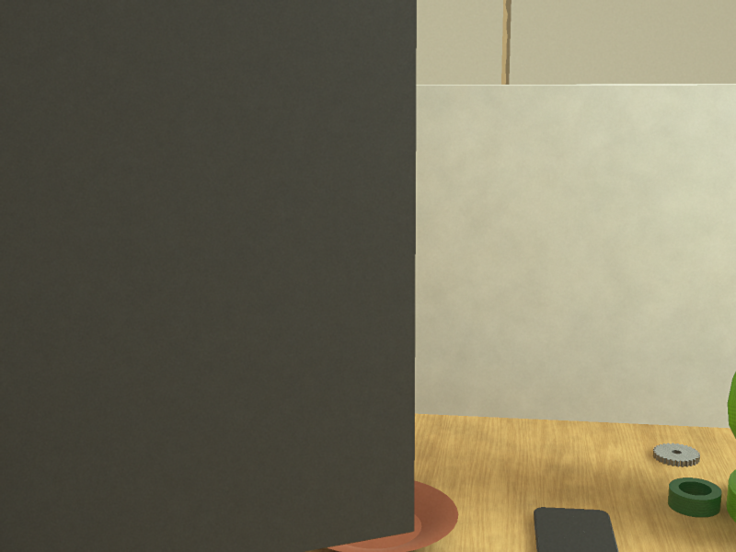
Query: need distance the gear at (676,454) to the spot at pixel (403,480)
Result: Roughly 0.572 m.
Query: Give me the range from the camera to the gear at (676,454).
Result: Estimated at 1.084 m.
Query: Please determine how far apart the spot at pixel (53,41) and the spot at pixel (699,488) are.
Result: It comes to 0.780 m.
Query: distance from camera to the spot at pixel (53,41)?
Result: Depth: 0.492 m.
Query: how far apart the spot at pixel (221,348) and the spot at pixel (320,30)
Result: Straight line: 0.187 m.
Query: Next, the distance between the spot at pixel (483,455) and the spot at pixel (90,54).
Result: Somewhere around 0.735 m.
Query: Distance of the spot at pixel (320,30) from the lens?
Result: That's 0.536 m.
